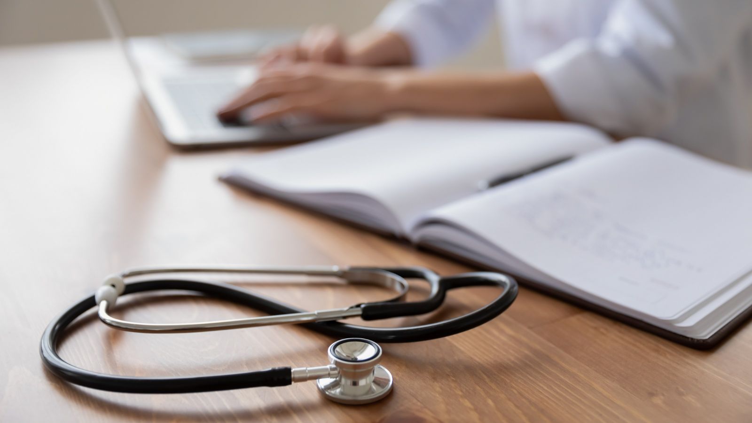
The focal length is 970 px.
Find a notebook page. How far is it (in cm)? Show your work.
Position in the image: (418, 161)
Endpoints: (235, 173), (607, 140)
Size in the image = sqrt((607 - 235)^2 + (173 - 140)^2) = 373 px
Actual size ≈ 32.5 cm
Depth = focal length * actual size / size in the image = 970 * 32.5 / 373 = 84.5 cm
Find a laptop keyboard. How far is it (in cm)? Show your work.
Position in the image: (201, 102)
Endpoints: (168, 93), (248, 123)
Size in the image = sqrt((248 - 168)^2 + (123 - 93)^2) = 85 px
Actual size ≈ 9.6 cm
Depth = focal length * actual size / size in the image = 970 * 9.6 / 85 = 109.6 cm
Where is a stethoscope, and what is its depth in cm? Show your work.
Position in the image: (344, 352)
Endpoints: (40, 345), (513, 300)
Size in the image = sqrt((513 - 40)^2 + (345 - 300)^2) = 475 px
Actual size ≈ 28.6 cm
Depth = focal length * actual size / size in the image = 970 * 28.6 / 475 = 58.4 cm
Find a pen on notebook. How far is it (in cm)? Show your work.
Position in the image: (519, 174)
Endpoints: (478, 186), (573, 156)
Size in the image = sqrt((573 - 478)^2 + (186 - 156)^2) = 100 px
Actual size ≈ 8.0 cm
Depth = focal length * actual size / size in the image = 970 * 8.0 / 100 = 77.6 cm
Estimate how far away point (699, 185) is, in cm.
76.2
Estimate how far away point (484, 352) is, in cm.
59.2
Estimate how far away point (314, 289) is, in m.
0.657
